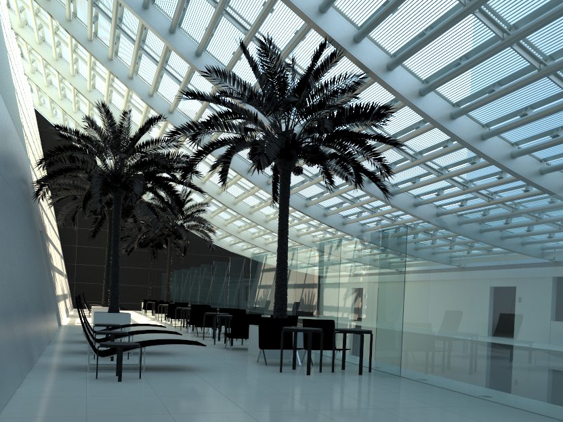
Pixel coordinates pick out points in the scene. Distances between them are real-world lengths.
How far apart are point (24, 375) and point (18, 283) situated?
2193 millimetres

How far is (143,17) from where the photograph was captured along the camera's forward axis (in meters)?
18.5

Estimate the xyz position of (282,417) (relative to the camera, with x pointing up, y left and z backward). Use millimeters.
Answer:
(-2174, -8, -6010)

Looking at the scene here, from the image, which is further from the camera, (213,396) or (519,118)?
(519,118)

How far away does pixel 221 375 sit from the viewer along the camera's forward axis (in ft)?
30.0

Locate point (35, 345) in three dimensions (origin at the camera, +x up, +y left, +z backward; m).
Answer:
(-2.38, 4.37, -10.45)

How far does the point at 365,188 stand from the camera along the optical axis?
20086mm

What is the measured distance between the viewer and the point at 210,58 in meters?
19.0

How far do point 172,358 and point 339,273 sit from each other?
13.2ft

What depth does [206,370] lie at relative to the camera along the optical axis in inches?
380

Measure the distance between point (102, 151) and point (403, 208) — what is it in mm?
9862

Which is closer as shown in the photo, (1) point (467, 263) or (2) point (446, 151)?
(1) point (467, 263)

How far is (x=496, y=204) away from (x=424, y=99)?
554cm

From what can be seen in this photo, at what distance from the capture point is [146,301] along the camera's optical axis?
34437 millimetres

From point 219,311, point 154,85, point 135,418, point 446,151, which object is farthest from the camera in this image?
point 154,85

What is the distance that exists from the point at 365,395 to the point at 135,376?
3.45 meters

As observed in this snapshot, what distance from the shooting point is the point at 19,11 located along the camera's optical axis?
27773 millimetres

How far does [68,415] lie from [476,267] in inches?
223

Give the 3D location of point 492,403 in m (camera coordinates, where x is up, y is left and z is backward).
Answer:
(-2.53, -2.80, -7.43)

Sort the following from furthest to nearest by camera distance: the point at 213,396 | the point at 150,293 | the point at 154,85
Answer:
the point at 150,293
the point at 154,85
the point at 213,396

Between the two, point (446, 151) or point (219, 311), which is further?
point (219, 311)

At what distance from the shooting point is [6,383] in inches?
256

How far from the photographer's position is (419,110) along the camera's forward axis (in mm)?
14050
